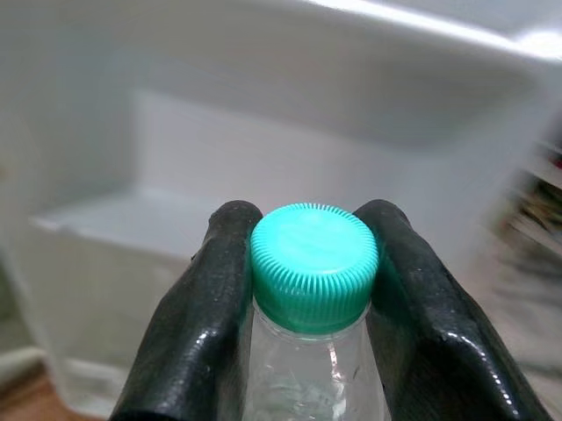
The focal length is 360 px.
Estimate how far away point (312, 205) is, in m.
0.09
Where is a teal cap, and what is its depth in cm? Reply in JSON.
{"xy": [314, 254], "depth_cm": 7.5}
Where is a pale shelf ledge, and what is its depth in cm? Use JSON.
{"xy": [154, 221], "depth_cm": 32.2}
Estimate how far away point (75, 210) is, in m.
0.32
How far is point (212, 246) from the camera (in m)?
0.07
